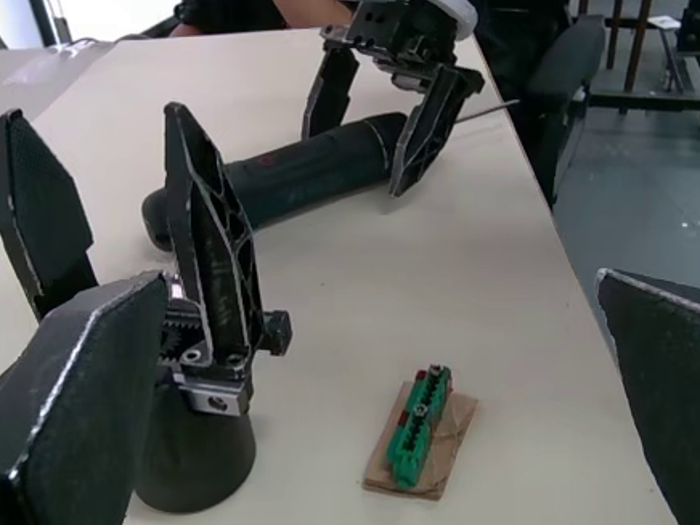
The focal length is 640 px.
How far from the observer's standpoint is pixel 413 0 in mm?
345

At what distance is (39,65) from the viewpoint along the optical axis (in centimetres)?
73.5

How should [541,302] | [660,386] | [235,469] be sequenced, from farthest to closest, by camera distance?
[541,302] > [235,469] > [660,386]

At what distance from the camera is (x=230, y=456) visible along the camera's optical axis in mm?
217

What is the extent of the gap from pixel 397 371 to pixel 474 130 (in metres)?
0.240

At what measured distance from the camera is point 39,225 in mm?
181

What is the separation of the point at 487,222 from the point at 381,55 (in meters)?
0.114

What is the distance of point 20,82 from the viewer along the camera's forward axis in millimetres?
678

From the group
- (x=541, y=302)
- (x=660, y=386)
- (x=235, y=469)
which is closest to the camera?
(x=660, y=386)

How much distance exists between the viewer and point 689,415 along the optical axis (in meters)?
0.078

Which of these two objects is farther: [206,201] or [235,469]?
[235,469]

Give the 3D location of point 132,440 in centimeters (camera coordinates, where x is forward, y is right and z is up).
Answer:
(8.2, -2.8, -2.3)

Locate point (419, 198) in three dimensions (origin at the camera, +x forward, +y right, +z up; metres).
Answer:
(0.386, 0.042, 0.039)

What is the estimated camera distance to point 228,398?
0.182 metres

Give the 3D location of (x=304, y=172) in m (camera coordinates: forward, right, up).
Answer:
(0.361, -0.026, 0.051)

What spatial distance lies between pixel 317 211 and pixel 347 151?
1.63 inches

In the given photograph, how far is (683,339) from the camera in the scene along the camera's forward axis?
3.12 inches

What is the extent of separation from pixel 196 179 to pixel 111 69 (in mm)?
594

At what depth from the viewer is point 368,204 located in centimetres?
38.7

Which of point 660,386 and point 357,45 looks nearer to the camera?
point 660,386

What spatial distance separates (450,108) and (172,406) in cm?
24.7

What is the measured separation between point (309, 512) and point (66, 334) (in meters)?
0.169

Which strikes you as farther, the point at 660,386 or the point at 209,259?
the point at 209,259
